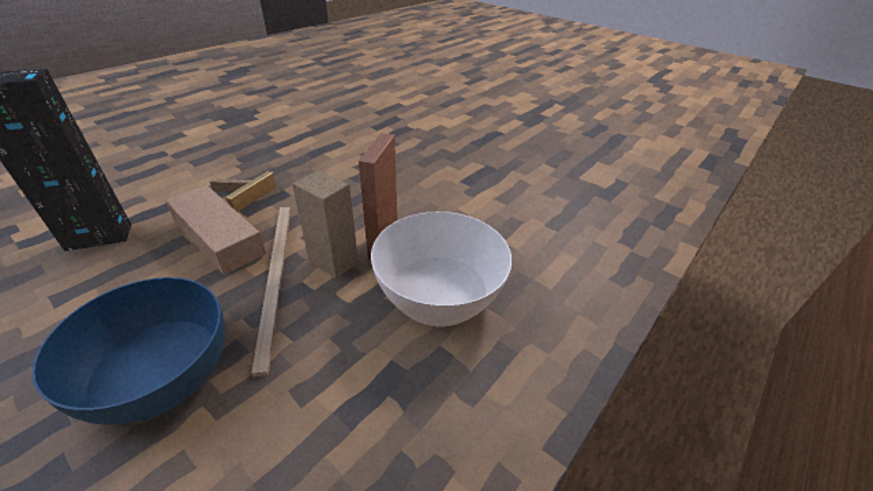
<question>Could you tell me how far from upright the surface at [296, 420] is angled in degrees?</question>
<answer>90</answer>
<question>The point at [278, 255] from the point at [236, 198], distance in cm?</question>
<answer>11.8</answer>
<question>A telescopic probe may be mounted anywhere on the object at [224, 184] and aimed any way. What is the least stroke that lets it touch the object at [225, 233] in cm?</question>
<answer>3.4</answer>
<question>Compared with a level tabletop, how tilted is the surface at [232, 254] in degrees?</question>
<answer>89</answer>
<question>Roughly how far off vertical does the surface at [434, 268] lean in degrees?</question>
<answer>90</answer>
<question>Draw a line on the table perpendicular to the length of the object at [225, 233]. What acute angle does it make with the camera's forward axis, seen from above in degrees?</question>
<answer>44</answer>
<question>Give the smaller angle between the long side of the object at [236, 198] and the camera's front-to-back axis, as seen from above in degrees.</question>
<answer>25</answer>
